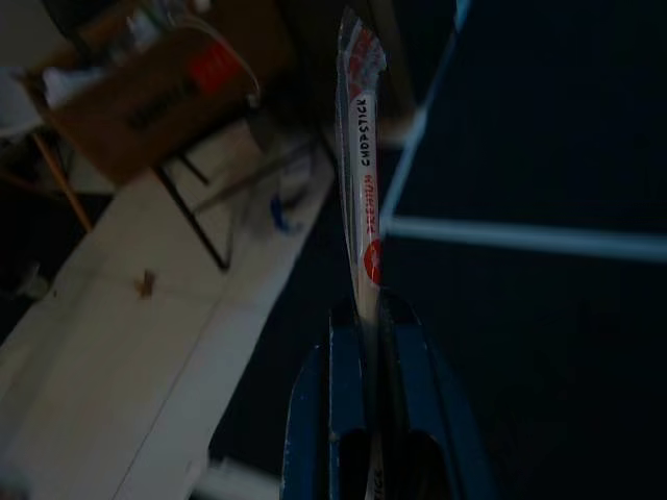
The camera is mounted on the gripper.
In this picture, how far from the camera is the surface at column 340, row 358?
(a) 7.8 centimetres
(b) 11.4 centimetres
a

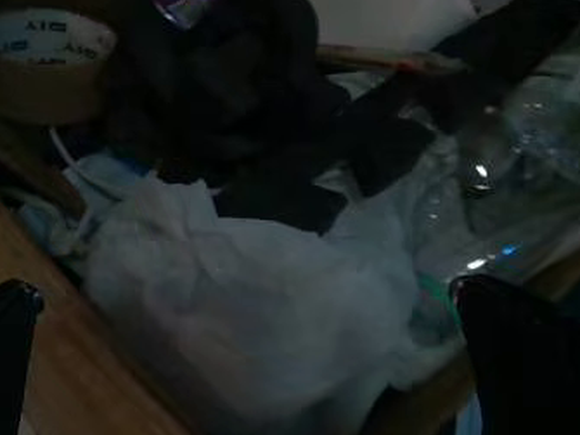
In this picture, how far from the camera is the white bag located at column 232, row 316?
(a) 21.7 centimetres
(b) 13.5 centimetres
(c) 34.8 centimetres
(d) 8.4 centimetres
a

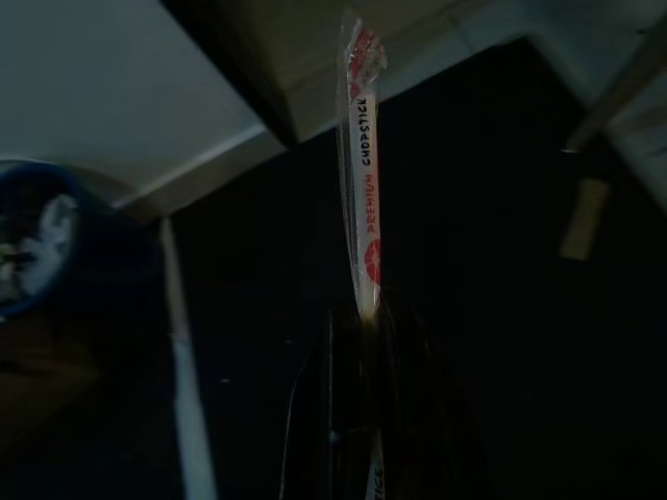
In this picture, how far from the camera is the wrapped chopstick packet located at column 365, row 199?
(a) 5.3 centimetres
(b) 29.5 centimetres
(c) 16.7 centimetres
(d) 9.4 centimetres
d

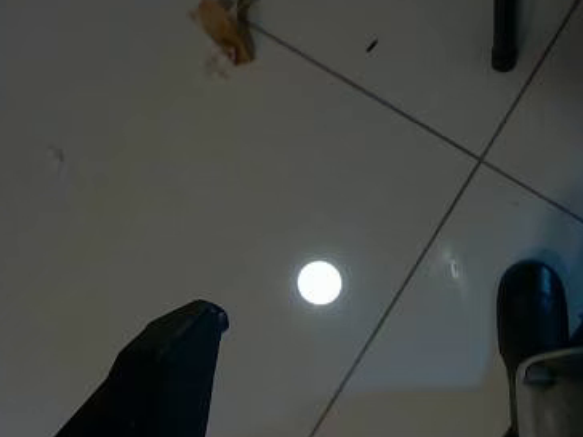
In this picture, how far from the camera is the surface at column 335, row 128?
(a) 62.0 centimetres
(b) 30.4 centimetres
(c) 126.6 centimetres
a

